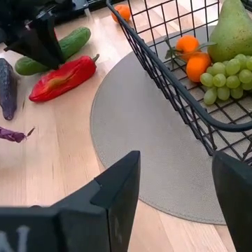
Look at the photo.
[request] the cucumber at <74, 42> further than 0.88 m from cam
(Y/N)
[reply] N.
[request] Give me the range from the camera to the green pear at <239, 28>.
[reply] 0.262 m.
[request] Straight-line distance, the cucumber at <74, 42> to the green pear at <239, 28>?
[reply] 0.311 m.
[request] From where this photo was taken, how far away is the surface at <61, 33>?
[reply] 0.572 m.
